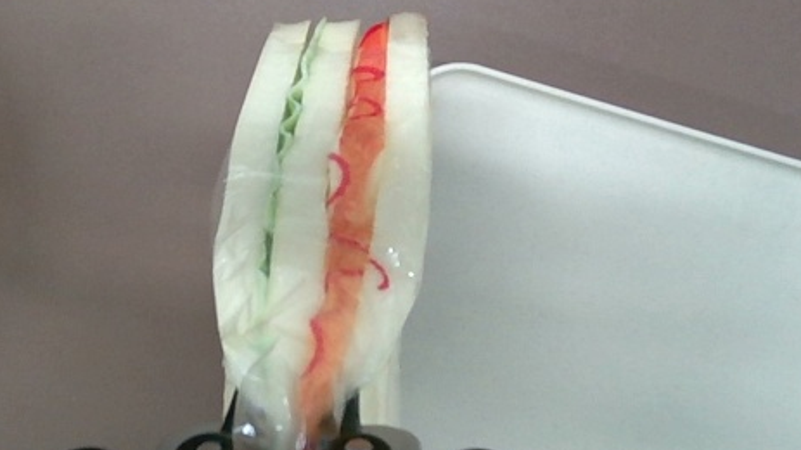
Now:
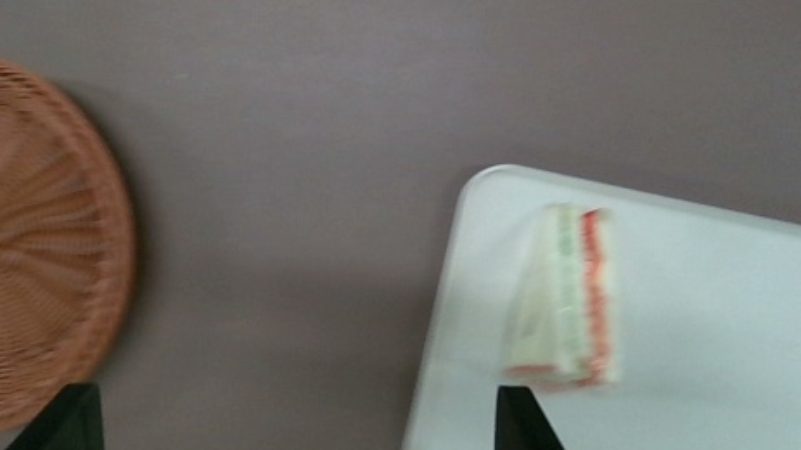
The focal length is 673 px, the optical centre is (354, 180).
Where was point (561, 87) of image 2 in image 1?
out of view
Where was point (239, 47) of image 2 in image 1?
out of view
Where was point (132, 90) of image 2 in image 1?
out of view
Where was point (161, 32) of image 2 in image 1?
out of view
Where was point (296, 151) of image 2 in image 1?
[136, 17]
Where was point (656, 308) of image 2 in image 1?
[675, 301]
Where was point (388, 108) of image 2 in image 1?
out of view
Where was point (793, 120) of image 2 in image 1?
out of view
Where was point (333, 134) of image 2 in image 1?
out of view
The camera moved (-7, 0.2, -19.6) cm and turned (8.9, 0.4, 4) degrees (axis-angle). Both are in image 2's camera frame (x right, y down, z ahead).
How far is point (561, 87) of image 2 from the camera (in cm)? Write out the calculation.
In image 1: out of view, so can't triangulate
Depth ≈ 52.9 cm
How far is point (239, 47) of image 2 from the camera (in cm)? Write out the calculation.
In image 1: out of view, so can't triangulate
Depth ≈ 54.0 cm
